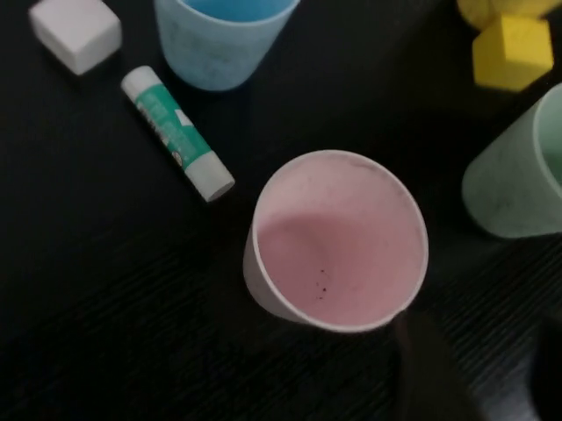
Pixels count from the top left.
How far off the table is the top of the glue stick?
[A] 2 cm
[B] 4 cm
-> [A] 2 cm
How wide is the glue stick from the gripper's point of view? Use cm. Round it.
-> 2 cm
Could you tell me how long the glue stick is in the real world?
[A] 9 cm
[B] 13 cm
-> [A] 9 cm
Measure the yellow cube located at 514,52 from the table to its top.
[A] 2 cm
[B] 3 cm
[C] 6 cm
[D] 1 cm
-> [B] 3 cm
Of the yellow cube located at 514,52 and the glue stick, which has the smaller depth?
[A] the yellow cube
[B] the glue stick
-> [B] the glue stick
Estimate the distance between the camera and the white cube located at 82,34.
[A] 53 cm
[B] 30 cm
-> [B] 30 cm
